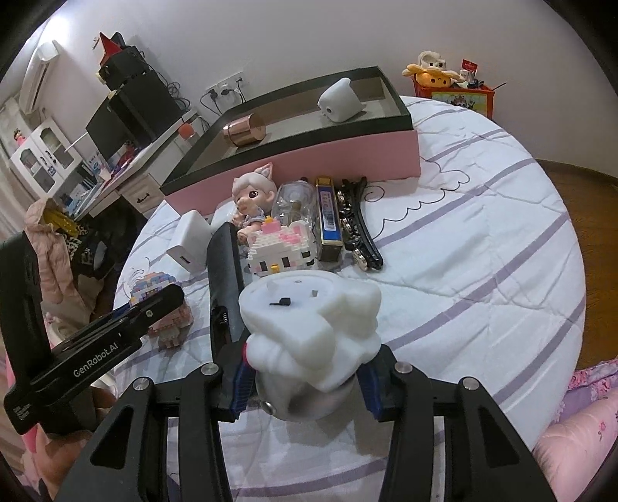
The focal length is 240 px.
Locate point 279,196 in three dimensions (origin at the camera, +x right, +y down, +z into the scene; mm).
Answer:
(-20, -56, 189)

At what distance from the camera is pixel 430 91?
0.626 meters

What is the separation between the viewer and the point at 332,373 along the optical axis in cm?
7.7

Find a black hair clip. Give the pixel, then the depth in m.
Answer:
[357,232], 0.167 m

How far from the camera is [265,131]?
1.087 ft

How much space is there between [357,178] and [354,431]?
19.1 centimetres

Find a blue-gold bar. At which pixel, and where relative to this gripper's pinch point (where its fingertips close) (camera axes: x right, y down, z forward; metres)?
[328,216], offset (0.017, -0.071, 0.040)

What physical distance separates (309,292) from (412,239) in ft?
0.324

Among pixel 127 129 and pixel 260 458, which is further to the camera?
pixel 127 129

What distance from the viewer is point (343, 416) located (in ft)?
0.351

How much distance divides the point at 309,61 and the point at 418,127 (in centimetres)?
96.1

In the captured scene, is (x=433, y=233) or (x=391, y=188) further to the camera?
(x=391, y=188)

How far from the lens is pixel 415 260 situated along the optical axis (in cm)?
14.3

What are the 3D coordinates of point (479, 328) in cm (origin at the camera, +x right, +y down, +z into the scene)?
(9.8, 3.6, 10.4)

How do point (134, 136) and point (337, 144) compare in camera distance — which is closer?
point (337, 144)

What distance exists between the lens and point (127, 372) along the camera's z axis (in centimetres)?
17.7

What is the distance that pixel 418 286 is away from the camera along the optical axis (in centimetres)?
13.3

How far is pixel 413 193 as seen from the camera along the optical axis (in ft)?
0.573

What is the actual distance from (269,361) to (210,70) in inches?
54.18

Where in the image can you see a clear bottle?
(294, 201)
